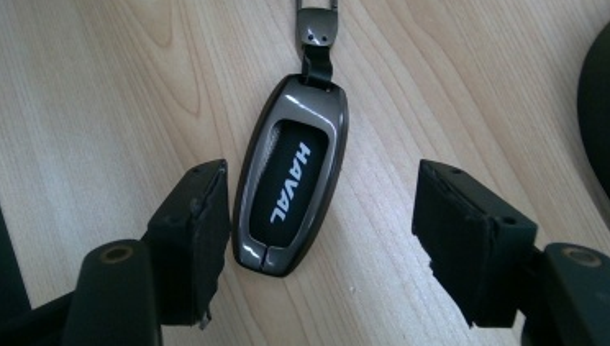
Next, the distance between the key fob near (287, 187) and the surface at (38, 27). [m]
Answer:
0.151 m
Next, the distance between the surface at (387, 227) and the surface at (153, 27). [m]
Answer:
0.152 m
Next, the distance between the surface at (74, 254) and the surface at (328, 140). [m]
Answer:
0.126 m
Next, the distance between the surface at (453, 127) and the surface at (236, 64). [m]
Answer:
0.111 m
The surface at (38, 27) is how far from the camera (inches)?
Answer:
6.8 in
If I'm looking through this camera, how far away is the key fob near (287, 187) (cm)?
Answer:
15.8 cm
